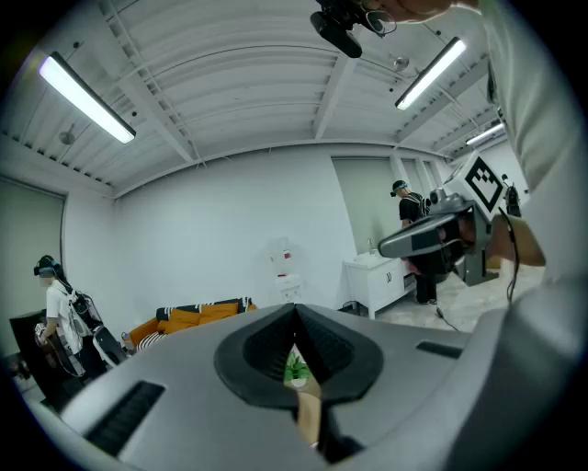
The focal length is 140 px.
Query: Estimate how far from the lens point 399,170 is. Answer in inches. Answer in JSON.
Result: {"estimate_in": 97.9}
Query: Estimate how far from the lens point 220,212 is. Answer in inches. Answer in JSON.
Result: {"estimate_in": 73.5}
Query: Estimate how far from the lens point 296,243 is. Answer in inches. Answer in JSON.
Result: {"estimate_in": 77.9}
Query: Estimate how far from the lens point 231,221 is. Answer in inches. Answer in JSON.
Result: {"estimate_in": 73.9}
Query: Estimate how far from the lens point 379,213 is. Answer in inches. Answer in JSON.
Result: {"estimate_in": 96.7}
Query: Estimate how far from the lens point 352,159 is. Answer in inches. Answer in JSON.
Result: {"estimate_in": 97.7}
